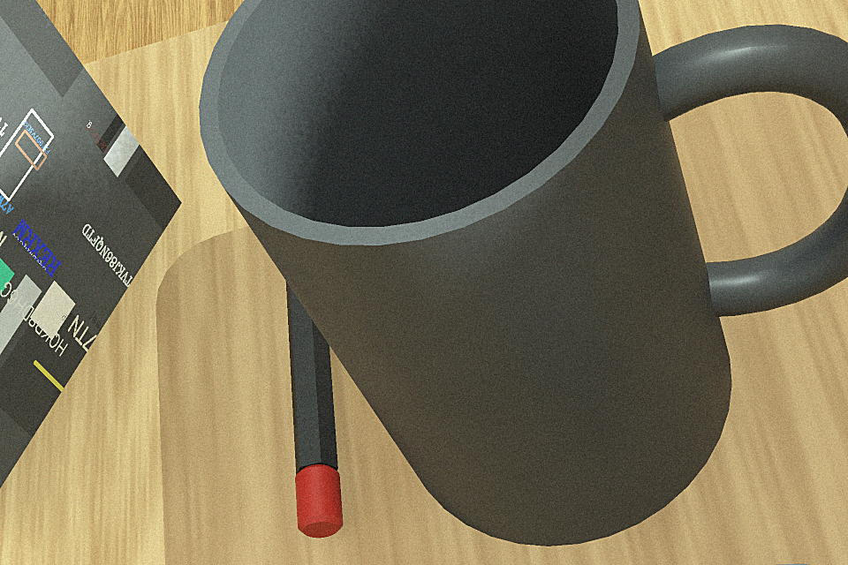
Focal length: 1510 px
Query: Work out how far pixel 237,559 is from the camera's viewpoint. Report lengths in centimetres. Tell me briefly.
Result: Roughly 30.0 cm.
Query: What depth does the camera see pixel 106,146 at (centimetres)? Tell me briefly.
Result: Maybe 33.0 cm.
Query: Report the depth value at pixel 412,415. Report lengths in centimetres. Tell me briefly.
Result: The depth is 24.8 cm.
